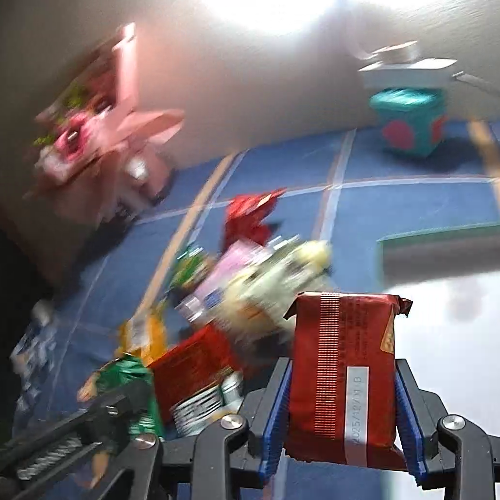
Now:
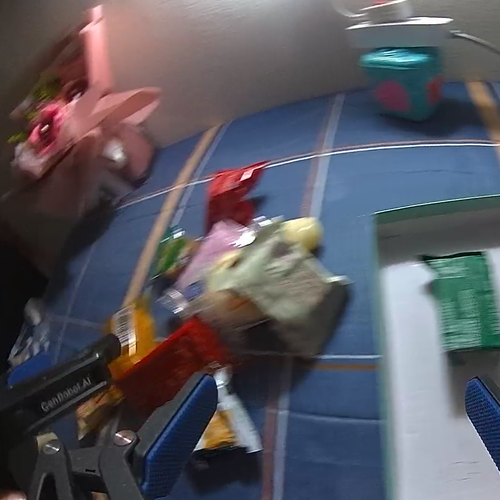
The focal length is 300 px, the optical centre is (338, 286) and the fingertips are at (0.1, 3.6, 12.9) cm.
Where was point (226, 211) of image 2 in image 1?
[243, 232]
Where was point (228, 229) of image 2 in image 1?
[244, 249]
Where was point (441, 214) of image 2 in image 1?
[442, 240]
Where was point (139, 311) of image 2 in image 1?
[153, 319]
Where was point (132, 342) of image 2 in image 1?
[146, 345]
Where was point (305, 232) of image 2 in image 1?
[317, 253]
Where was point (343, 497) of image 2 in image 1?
[342, 498]
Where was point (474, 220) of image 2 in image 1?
[472, 247]
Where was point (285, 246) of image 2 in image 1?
[299, 264]
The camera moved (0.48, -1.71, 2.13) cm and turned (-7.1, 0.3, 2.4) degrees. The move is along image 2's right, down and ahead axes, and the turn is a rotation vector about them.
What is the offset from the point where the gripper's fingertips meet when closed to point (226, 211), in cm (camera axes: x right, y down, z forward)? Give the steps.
Match in image 1: (243, 232)
Lens distortion: too large to triangulate
Depth: about 28.4 cm
Right of the camera: about -11.4 cm
Down from the camera: about -7.7 cm
From the fingertips = (right, down, depth) - fingertips = (-11.4, -7.7, 28.4) - (0.1, 3.6, 12.9) = (-11.5, -11.3, 15.5) cm
Would the fingertips close on that exact spot? no
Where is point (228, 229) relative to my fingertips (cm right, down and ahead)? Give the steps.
Match in image 1: (244, 249)
Lens distortion: too large to triangulate
Depth: about 26.9 cm
Right of the camera: about -10.5 cm
Down from the camera: about -5.5 cm
From the fingertips = (right, down, depth) - fingertips = (-10.5, -5.5, 26.9) - (0.1, 3.6, 12.9) = (-10.6, -9.1, 14.0) cm
Would the fingertips close on that exact spot? no
